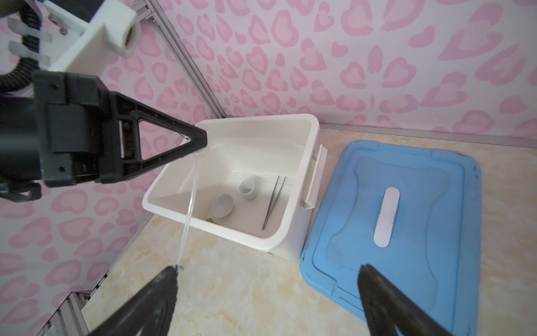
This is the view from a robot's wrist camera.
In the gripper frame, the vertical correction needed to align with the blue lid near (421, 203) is 11.8 cm down.
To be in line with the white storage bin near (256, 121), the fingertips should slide 1.9 cm to the left.
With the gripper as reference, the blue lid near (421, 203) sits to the right.
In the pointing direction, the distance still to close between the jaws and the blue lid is 21.2 cm.
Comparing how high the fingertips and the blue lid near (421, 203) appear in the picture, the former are lower.
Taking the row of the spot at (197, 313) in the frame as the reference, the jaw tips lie above it.
